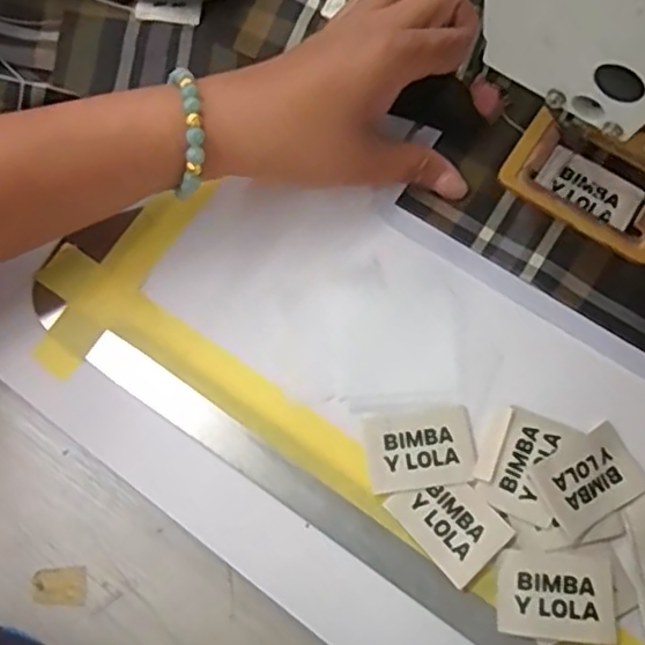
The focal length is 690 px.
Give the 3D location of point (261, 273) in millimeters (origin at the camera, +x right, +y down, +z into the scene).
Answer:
(-30, -24, 342)

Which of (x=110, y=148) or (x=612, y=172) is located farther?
(x=612, y=172)

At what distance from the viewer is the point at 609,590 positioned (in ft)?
0.95

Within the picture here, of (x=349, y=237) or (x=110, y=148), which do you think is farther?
(x=349, y=237)

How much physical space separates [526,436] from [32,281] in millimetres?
251

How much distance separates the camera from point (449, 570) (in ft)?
0.97

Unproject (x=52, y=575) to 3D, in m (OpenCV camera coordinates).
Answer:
(-0.130, 0.122, 0.333)

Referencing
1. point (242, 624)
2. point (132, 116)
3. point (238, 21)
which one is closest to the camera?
point (132, 116)

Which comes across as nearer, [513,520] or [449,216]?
[513,520]

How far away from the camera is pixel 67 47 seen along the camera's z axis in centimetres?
37.2

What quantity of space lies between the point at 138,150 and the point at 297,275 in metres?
0.10

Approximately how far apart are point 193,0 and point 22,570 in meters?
0.30

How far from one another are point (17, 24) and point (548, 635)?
39.4 cm

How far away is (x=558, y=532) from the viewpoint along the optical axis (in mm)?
296

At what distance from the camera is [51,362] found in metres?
0.34

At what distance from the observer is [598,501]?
11.81 inches

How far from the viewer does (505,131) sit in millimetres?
350

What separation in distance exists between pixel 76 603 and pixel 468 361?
219 mm

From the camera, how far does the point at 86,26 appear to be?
14.76 inches

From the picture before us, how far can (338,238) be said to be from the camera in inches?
13.56

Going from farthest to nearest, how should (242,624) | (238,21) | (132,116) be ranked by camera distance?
(238,21) > (242,624) > (132,116)

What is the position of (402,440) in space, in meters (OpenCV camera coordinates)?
(0.037, 0.054, 0.314)

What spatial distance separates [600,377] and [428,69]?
160 mm
